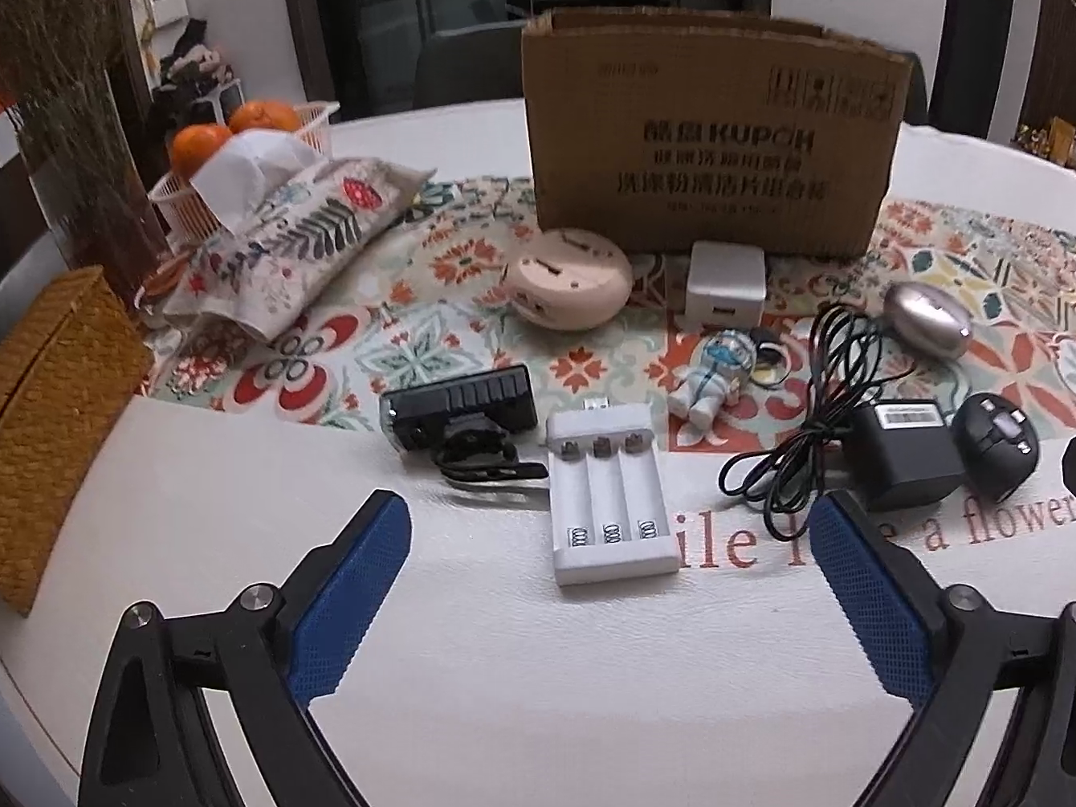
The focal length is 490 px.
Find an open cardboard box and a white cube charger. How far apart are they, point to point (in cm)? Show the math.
Open cardboard box: pixel (715, 132), depth: about 25.4 cm
White cube charger: pixel (726, 287), depth: about 25.9 cm
Offset across the image: about 9.0 cm
Depth offset = 25.9 - 25.4 = 0.5 cm
Distance = sqrt(offset across the image^2 + depth offset^2) = sqrt(9.0^2 + 0.5^2) = 9.0 cm
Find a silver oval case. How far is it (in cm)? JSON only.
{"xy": [927, 307], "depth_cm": 23.6}
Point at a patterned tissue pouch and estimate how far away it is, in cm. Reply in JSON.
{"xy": [294, 235], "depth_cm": 27.5}
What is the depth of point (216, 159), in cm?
22.8
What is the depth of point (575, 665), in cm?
14.8
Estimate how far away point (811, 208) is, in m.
0.286
